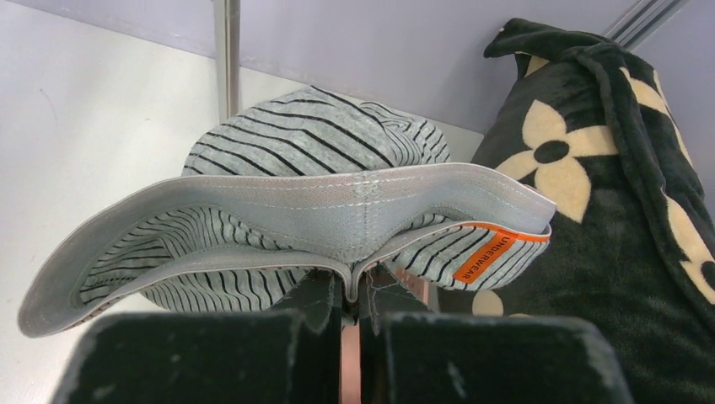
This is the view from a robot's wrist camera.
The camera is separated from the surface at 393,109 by 0.68 m.
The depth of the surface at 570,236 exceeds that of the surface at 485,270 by 0.17 m.
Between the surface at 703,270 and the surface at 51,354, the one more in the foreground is the surface at 703,270.
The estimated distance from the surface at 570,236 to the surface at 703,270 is 0.09 m.
